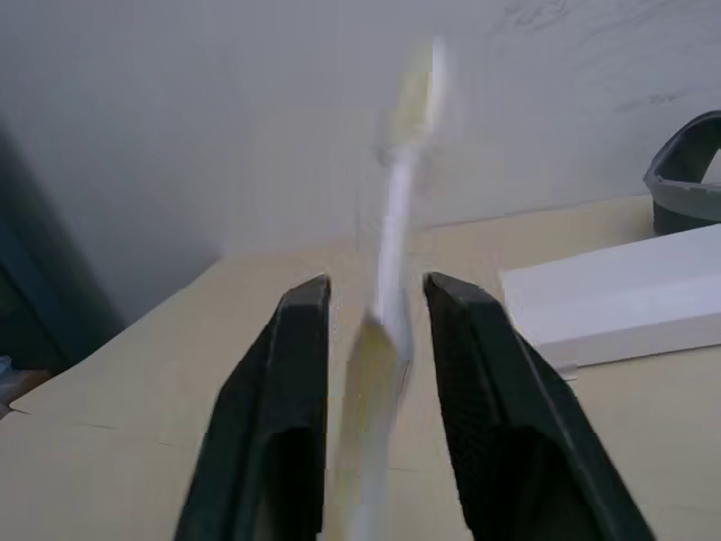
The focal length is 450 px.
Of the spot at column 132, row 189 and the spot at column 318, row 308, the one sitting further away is the spot at column 132, row 189.
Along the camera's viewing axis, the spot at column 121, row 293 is 0.913 metres out.
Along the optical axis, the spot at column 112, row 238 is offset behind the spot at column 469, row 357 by 0.803 metres.
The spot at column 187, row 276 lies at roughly 0.872 metres from the camera.
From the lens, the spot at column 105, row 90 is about 0.812 metres away.
